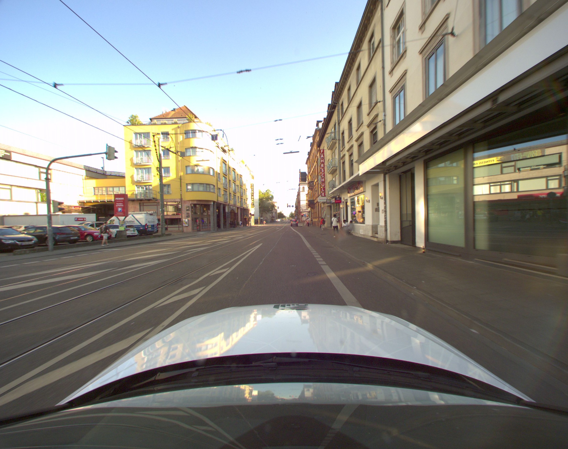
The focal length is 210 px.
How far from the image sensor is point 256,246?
41.6 feet

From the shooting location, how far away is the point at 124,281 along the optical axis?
593 centimetres

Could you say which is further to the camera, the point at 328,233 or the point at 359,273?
the point at 328,233

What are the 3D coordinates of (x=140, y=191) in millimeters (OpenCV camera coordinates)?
(-23232, -4897, 33539)

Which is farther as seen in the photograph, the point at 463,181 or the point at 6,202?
the point at 6,202

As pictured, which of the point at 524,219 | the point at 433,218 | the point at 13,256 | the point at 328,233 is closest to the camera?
the point at 524,219

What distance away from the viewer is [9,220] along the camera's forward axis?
24916 millimetres

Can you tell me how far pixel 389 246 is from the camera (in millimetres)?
10142

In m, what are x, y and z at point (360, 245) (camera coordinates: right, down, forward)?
(3.96, 1.18, 11.55)

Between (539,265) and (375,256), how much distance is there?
428 centimetres

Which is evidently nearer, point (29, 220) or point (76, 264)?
point (76, 264)

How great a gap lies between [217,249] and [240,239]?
6.62m

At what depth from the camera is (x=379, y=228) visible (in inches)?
480

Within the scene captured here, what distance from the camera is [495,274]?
15.6 ft

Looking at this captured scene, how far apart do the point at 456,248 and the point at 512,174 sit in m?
3.40

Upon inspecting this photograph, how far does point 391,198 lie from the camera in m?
11.0

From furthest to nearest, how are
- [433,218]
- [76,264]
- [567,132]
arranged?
1. [76,264]
2. [433,218]
3. [567,132]

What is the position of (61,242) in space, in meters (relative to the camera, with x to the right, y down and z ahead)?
(-15.98, 1.34, 15.01)

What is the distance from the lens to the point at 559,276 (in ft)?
13.2

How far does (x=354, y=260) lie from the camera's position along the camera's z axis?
8.23 meters

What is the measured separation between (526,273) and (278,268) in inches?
234

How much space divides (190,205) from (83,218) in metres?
12.8

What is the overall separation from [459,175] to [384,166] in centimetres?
390
